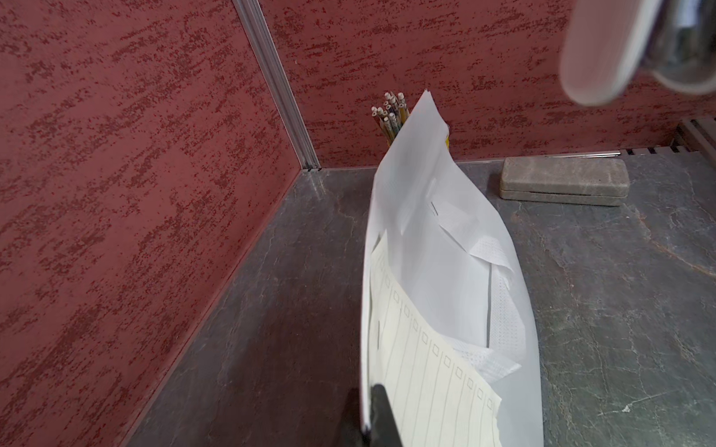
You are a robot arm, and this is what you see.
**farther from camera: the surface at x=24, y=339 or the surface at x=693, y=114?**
the surface at x=693, y=114

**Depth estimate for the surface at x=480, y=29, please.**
0.503 metres

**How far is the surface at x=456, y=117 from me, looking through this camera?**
0.609 metres

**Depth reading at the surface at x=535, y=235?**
0.420 metres

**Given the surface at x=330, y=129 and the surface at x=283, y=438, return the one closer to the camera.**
the surface at x=283, y=438

